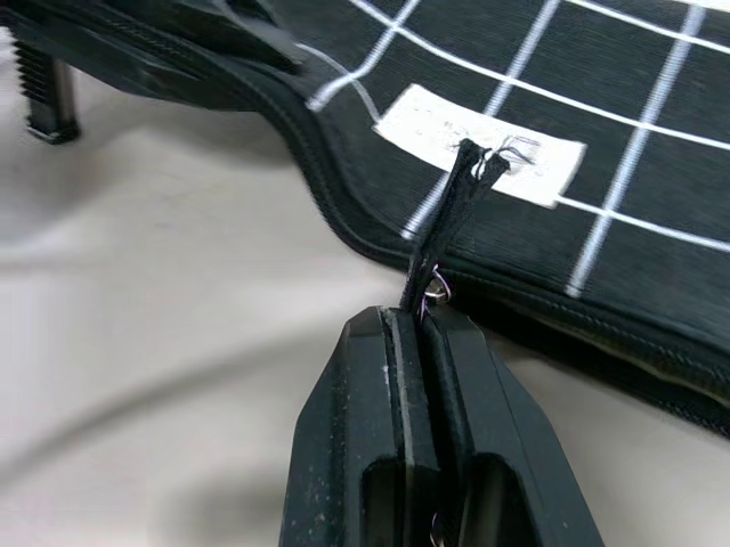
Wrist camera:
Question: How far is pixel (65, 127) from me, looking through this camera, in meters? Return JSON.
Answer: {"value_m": 0.150}

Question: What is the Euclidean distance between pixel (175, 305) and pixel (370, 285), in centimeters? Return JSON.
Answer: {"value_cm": 5.2}

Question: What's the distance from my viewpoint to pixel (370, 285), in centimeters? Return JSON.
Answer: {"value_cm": 11.3}

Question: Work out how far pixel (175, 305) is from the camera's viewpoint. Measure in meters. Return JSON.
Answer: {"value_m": 0.119}

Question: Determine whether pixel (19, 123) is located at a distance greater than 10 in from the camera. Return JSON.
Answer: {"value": false}

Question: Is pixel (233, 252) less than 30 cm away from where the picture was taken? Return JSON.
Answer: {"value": true}

